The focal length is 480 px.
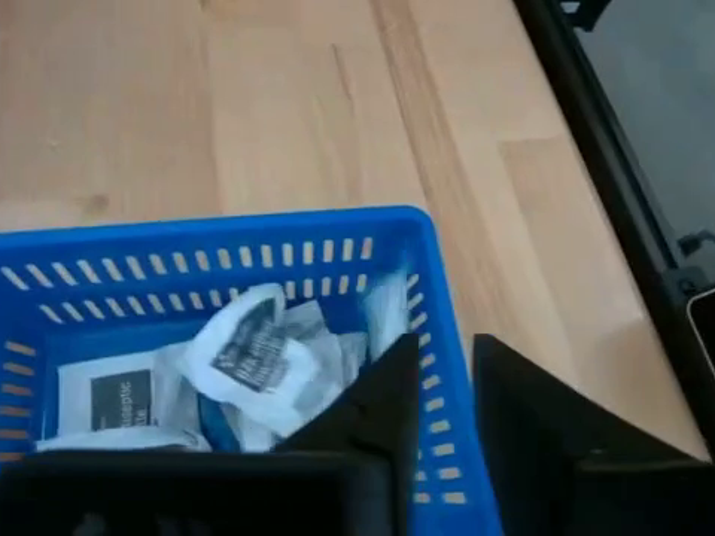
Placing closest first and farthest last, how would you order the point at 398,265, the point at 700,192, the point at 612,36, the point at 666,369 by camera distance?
the point at 398,265, the point at 666,369, the point at 700,192, the point at 612,36

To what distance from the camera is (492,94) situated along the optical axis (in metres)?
0.26

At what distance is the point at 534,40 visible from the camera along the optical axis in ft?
0.94

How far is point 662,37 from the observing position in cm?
125.1

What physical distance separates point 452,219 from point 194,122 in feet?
0.42

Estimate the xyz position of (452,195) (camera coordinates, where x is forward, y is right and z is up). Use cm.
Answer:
(23.0, 4.6, 3.5)

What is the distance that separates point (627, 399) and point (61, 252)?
221 mm

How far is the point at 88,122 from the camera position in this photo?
22.5cm

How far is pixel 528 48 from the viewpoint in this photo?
0.28 metres

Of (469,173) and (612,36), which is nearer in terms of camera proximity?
(469,173)

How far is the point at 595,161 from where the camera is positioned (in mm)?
249

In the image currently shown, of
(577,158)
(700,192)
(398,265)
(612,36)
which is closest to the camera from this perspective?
(398,265)

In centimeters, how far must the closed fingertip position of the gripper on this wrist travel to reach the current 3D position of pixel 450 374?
3.6

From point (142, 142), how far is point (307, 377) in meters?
0.14

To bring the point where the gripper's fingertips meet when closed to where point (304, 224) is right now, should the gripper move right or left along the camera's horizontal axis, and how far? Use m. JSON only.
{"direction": "left", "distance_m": 0.034}

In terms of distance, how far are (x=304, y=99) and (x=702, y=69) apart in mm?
1436

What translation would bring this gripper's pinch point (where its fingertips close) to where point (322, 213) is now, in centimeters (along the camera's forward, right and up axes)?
(5.1, -2.8, 3.8)

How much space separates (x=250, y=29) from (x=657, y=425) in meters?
0.28

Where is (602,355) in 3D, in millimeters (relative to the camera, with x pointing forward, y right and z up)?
(207, 109, -39)

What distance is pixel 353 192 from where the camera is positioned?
0.737 ft

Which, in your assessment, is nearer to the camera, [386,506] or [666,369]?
[386,506]

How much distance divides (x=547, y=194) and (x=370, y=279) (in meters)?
0.11

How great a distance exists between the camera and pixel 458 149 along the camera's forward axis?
0.24 m

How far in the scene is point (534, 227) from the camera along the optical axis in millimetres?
229

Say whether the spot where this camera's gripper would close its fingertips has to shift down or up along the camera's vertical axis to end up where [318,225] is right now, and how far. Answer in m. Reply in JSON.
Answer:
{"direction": "up", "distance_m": 0.034}

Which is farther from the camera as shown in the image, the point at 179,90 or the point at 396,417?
the point at 179,90

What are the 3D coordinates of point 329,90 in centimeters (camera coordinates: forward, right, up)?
(24.8, -1.4, 9.1)
